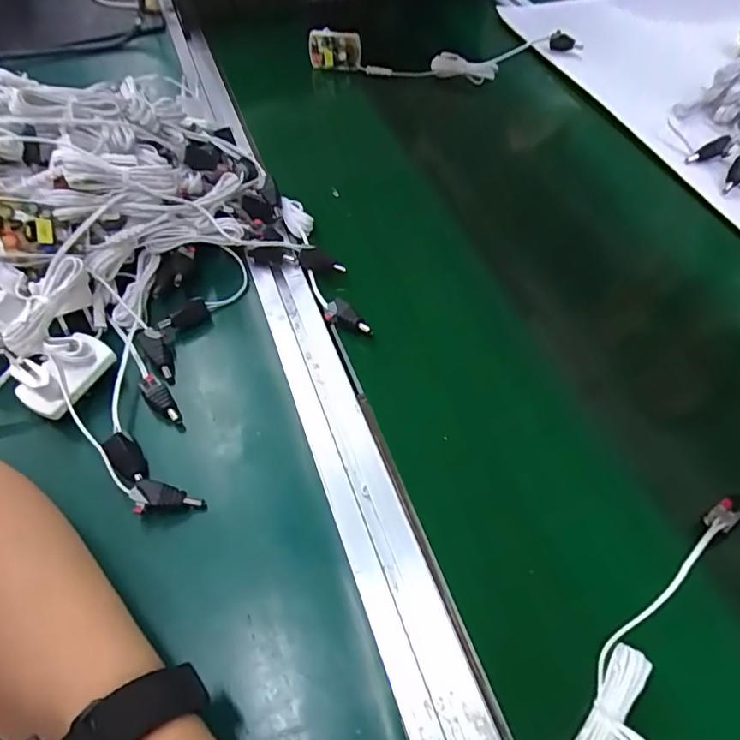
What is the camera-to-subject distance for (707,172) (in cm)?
52.0

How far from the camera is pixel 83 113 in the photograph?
1.371 ft

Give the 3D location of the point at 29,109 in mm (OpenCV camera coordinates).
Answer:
(-239, -183, 390)

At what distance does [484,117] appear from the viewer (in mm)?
751

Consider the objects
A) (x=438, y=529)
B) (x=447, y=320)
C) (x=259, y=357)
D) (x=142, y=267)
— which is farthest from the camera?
(x=438, y=529)

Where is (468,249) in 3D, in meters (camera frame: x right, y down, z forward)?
(0.104, -0.126, 0.581)

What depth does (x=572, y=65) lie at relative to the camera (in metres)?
0.671

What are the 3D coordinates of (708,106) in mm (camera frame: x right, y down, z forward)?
(352, -273, 575)

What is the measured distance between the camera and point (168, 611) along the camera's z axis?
30.6 cm

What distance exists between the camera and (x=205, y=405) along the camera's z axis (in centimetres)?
37.6

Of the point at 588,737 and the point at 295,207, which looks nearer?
the point at 588,737

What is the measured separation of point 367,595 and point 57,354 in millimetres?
252

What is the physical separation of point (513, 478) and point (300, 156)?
64.6 cm

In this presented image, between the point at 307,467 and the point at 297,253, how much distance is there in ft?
0.616

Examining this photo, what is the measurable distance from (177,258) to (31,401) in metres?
0.152

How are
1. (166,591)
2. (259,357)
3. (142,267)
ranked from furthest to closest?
(142,267) > (259,357) > (166,591)

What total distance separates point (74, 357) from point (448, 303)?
0.399 metres

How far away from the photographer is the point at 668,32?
728 mm

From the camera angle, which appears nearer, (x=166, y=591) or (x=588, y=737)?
(x=588, y=737)

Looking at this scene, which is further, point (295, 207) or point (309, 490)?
point (295, 207)

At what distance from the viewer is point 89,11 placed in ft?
3.084

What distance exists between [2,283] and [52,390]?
102 mm

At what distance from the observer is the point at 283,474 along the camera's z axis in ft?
1.126
